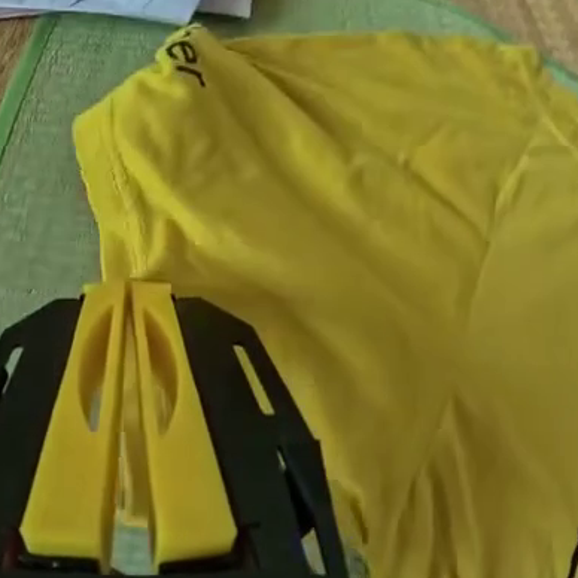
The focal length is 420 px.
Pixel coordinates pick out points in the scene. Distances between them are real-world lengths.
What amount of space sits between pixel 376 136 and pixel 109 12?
0.484ft

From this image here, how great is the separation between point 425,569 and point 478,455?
2.30 inches

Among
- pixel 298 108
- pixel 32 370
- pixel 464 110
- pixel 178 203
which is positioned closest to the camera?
pixel 32 370

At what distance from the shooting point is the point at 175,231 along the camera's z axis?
0.529 feet

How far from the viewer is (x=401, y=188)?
0.692ft

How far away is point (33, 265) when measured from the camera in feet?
0.475

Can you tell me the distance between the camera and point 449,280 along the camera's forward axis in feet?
0.681

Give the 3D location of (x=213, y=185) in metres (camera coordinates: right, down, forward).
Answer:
(-0.030, -0.043, 0.171)

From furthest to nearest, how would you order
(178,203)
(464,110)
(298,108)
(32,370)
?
(464,110)
(298,108)
(178,203)
(32,370)

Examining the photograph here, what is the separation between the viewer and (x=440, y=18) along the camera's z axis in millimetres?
277

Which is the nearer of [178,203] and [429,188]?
[178,203]

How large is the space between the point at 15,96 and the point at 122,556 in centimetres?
21.6

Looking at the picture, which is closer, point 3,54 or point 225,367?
point 225,367

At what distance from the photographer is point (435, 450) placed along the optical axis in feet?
0.611

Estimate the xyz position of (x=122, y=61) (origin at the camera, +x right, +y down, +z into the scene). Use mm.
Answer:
(-75, -116, 182)

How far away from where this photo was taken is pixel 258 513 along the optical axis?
0.220 ft

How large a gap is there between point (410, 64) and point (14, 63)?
0.229 meters

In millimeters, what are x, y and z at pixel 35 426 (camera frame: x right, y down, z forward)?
(-46, 27, 66)

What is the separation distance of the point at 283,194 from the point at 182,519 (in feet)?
0.482

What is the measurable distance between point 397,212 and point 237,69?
101 mm

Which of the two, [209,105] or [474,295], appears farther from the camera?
[474,295]

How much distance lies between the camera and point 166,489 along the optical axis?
0.066 metres

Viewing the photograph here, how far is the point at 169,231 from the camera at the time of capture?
0.160m
